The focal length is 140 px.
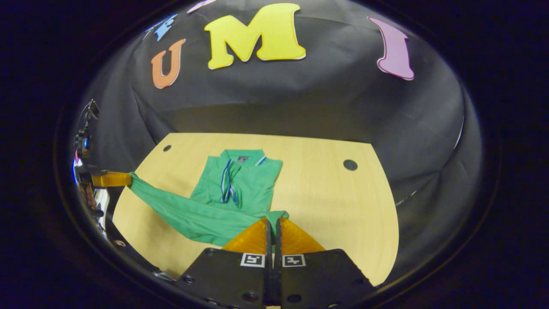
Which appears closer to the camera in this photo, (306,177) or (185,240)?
(185,240)

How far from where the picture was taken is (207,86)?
41.1 cm

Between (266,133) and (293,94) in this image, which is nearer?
(293,94)

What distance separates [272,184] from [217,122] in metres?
0.408

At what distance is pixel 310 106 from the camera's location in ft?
1.365

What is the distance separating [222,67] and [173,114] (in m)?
0.418

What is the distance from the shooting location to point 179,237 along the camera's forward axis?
24.0cm

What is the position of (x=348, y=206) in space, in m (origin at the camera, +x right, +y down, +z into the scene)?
(0.204, 0.151, 0.316)

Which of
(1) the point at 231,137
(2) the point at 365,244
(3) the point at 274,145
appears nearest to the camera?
(2) the point at 365,244

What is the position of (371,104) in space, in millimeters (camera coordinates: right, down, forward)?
(324, -207, 338)

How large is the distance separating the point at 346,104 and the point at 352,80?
100 millimetres

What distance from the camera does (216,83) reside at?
0.395 m

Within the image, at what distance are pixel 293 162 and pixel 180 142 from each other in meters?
0.606

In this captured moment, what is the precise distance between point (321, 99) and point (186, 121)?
0.632 m

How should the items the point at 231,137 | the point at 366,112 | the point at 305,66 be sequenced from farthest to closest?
the point at 231,137 → the point at 366,112 → the point at 305,66

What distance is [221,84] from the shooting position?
39.8 cm

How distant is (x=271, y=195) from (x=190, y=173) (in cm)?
32.0

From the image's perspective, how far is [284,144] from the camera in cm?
53.9

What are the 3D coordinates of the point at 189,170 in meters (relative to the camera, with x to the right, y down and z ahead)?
(-0.330, 0.051, 0.453)

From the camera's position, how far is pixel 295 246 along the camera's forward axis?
0.081 m

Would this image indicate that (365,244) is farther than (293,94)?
No

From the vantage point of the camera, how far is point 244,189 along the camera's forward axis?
38.0 centimetres

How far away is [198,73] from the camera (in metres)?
0.364
